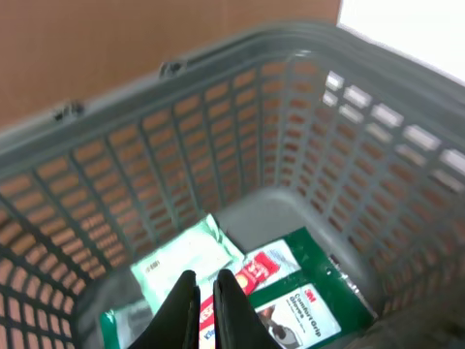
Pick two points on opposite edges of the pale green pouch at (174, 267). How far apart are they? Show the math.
True span ≈ 13.2 cm
Endpoints: (141, 288), (226, 236)
Apparent span = √((226 - 141)² + (288 - 236)²) = 100 px
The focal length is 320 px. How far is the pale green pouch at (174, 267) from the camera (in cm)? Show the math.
Depth = focal length × true span / apparent span = 320 × 13.2 / 100 = 42.2 cm
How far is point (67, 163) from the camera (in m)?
0.301
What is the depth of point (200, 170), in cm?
40.2
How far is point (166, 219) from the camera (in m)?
0.427
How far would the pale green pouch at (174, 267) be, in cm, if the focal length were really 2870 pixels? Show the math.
Depth = focal length × true span / apparent span = 2870 × 13.2 / 100 = 378.8 cm
